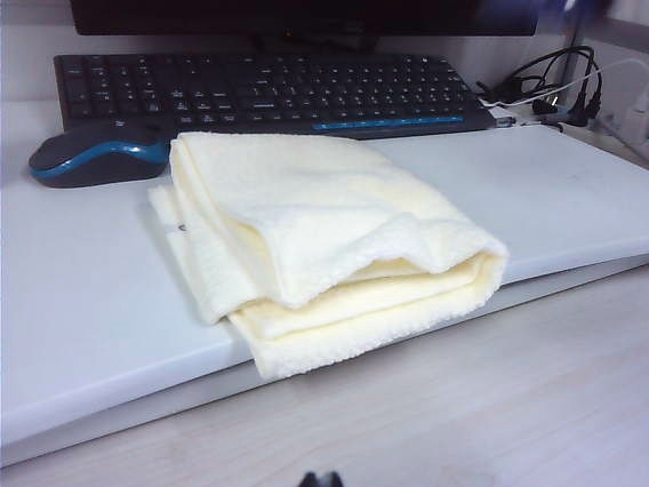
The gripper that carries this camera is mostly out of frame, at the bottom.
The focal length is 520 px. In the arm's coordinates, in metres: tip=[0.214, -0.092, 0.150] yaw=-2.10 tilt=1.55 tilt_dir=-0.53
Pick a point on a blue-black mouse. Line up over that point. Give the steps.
Blue-black mouse: at (97, 154)
Where the gripper would land: below the picture
Offset right in the picture ≈ -0.188 m
Offset up in the picture ≈ 0.302 m
Picture right, in the arm's axes = (cos(yaw), sin(yaw)) = (cos(-2.10), sin(-2.10)) = (-0.505, -0.863)
Picture up, in the arm's axes = (-sin(yaw), cos(yaw)) = (0.863, -0.505)
Move = offset right * picture right + offset up * picture up = -0.188 * (-0.505, -0.863) + 0.302 * (0.863, -0.505) = (0.356, 0.010) m
Goal = tip + move = (0.214, -0.092) + (0.356, 0.010) = (0.570, -0.082) m
Distance to move = sqrt(0.356^2 + 0.010^2) = 0.356 m
Lined up to begin with (within 0.02 m)? 0.356 >= 0.02, so no
